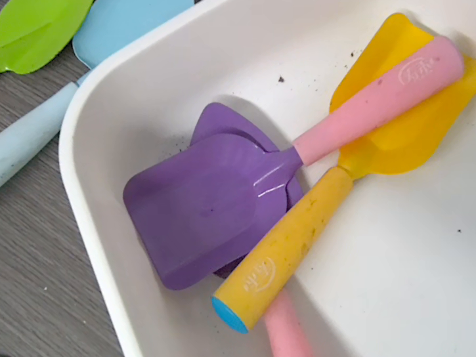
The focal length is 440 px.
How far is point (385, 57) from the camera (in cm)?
25.7
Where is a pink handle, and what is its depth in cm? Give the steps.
Location: (432, 69)
Endpoints: (302, 159), (458, 50)
Size in pixels = sqrt((458 - 302)^2 + (159 - 50)^2) = 190 px
True size: about 9.9 cm
Depth = focal length * true size / size in pixels = 440 * 9.9 / 190 = 22.9 cm
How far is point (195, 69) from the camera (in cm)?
25.1
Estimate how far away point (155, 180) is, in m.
0.25
